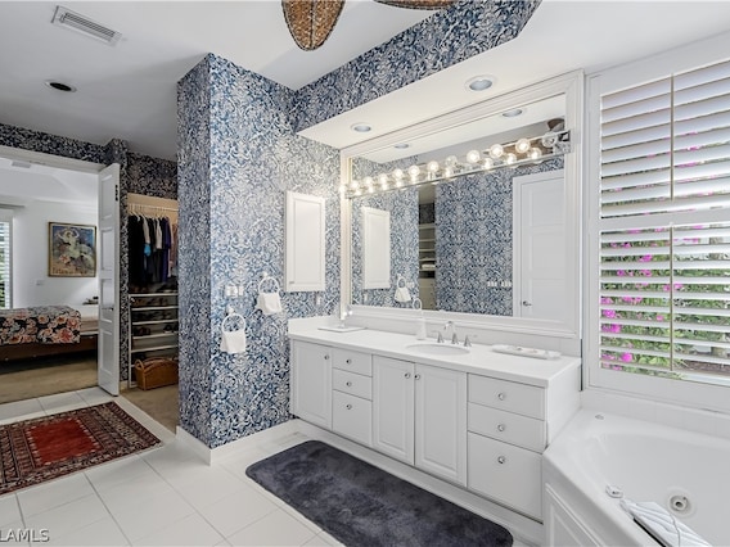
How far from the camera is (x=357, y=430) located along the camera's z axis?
8.68 ft

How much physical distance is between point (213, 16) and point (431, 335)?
2.44 meters

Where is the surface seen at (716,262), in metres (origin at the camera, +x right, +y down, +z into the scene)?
(1.65, -0.05, 1.85)

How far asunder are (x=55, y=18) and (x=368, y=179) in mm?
2202

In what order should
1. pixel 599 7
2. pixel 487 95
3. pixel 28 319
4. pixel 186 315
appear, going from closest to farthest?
pixel 599 7 → pixel 487 95 → pixel 186 315 → pixel 28 319

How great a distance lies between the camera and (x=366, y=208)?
342 cm

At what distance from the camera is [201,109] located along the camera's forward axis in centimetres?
280

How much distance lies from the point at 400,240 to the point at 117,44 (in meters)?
2.32

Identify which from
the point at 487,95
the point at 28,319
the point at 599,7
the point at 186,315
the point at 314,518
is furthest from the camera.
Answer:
the point at 28,319

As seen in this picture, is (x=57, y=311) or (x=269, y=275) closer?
(x=269, y=275)

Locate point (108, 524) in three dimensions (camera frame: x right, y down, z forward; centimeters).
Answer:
(-132, 130, 206)

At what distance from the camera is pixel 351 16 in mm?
2253

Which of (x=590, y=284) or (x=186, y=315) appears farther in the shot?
(x=186, y=315)

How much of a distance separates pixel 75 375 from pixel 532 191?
5638 mm

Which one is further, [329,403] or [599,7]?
[329,403]

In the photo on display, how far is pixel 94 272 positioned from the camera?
8.10 metres

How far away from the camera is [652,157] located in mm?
2022

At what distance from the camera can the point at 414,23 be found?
7.67ft

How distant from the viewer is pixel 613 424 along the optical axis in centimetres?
199

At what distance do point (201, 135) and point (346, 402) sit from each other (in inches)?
83.6

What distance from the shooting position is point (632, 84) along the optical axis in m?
2.09

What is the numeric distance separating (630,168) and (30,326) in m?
6.70

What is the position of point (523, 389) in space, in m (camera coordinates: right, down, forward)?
(0.76, 0.56, 1.89)
